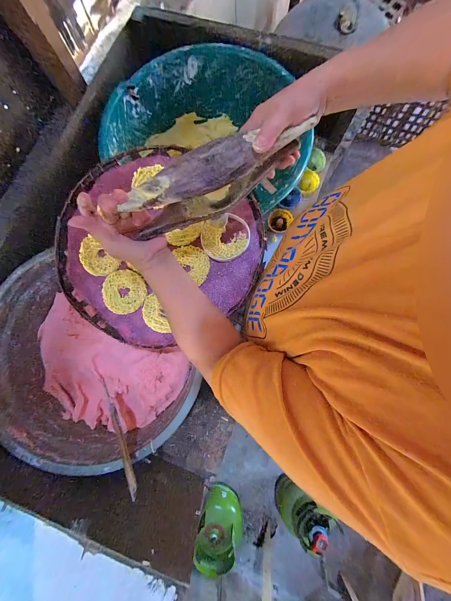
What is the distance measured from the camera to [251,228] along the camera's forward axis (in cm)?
41.8

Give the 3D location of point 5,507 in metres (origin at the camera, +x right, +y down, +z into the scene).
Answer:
(-0.299, 0.282, 0.284)

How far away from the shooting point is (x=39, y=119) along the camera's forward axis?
1.716 feet

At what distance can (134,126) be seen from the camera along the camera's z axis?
564mm

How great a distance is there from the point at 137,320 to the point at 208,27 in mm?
637

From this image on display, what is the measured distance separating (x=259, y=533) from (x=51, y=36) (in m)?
1.923

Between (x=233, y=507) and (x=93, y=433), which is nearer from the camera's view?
(x=93, y=433)

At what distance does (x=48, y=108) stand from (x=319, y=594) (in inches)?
85.33

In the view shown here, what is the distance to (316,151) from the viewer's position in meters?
0.604

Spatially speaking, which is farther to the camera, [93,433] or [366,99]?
[93,433]

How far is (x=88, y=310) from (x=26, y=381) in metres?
0.223

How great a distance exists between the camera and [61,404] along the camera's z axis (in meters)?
0.474

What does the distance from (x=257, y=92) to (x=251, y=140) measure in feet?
1.399

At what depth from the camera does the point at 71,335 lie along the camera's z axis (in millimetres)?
479

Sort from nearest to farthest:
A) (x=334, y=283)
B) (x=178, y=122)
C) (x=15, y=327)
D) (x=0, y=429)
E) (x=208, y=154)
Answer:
(x=334, y=283) → (x=208, y=154) → (x=0, y=429) → (x=15, y=327) → (x=178, y=122)

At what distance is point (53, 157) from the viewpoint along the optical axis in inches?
22.53

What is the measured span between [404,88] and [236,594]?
1717mm

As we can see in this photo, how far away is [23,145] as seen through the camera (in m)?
0.527

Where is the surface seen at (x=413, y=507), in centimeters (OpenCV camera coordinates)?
(9.8, 10.9, 11.6)

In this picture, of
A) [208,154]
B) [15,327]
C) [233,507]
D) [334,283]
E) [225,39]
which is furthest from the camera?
[233,507]

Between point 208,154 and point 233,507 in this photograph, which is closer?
point 208,154

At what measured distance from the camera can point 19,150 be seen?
1.725ft

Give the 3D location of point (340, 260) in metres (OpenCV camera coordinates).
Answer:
(0.109, -0.037, 0.220)
